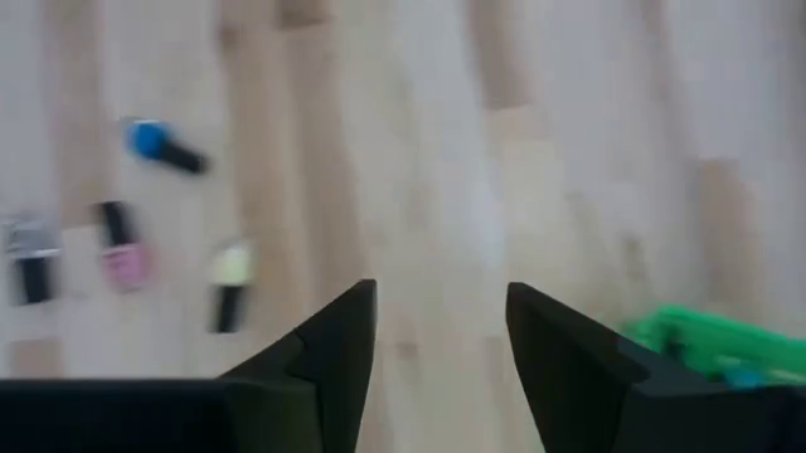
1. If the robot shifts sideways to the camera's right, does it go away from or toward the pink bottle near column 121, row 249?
Away from.
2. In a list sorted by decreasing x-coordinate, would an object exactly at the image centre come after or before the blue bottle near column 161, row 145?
Before.
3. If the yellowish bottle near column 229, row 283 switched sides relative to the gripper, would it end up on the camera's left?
No.
